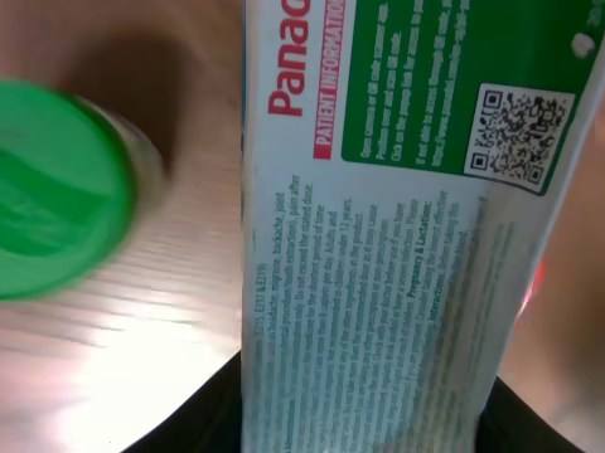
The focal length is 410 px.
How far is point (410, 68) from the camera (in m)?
0.058
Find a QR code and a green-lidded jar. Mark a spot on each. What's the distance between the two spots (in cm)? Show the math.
QR code: pixel (519, 132), depth ≈ 6.1 cm
Green-lidded jar: pixel (24, 189), depth ≈ 11.7 cm
Offset across the image ≈ 12.1 cm
Depth offset = 11.7 - 6.1 = 5.6 cm
Straight-line distance = sqrt(offset across the image^2 + depth offset^2) = sqrt(12.1^2 + 5.6^2) = 13.3 cm
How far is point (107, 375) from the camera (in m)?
0.211
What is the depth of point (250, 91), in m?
0.061
